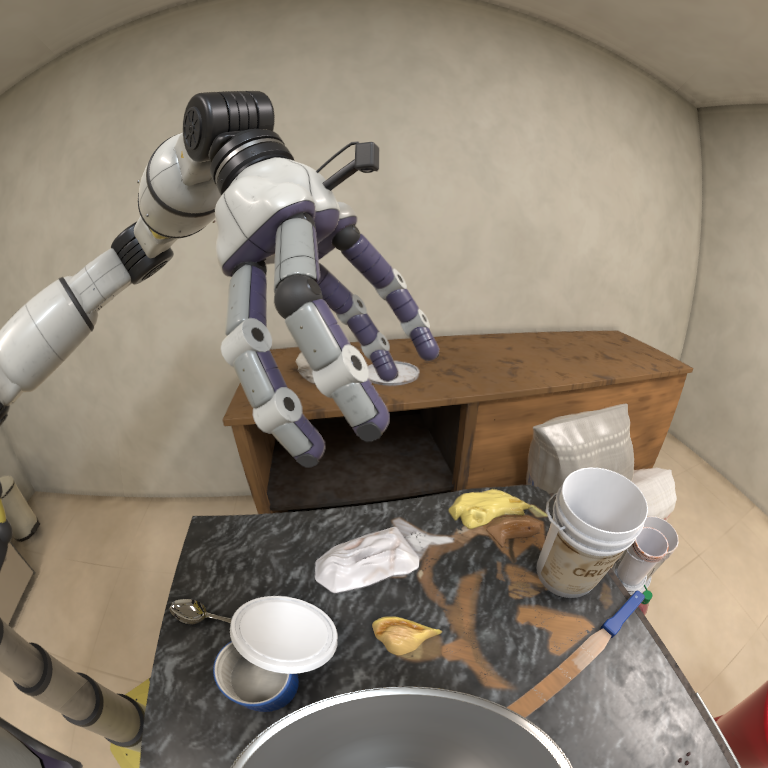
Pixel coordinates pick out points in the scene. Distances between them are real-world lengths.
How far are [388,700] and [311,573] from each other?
25.9cm

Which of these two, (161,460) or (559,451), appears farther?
(161,460)

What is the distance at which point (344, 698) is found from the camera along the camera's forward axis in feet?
0.614

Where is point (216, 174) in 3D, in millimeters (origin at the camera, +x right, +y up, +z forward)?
(-165, 206, 264)

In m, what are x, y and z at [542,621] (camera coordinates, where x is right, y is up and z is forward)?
(0.206, -0.309, 0.335)

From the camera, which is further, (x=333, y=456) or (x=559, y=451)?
(x=333, y=456)

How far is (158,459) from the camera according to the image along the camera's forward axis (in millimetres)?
1617

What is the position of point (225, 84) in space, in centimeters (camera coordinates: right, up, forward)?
(-67.4, 127.3, 94.0)

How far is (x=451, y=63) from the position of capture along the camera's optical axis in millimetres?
1043

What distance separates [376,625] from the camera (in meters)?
0.347

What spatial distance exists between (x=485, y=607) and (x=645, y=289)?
224.6cm

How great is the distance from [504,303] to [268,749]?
174.3 cm

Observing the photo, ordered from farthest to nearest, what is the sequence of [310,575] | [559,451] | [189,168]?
[559,451], [310,575], [189,168]

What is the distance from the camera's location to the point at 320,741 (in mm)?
181

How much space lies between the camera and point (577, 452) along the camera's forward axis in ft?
2.936

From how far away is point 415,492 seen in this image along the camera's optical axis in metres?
1.225

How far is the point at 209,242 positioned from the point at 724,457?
348.6 centimetres

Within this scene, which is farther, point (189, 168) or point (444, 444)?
point (444, 444)

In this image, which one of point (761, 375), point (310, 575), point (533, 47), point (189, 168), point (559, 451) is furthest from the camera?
point (761, 375)

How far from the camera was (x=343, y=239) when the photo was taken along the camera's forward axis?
32.0cm

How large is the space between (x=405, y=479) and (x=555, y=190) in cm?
155.6

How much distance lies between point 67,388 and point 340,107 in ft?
6.560

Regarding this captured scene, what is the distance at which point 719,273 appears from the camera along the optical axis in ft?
4.965
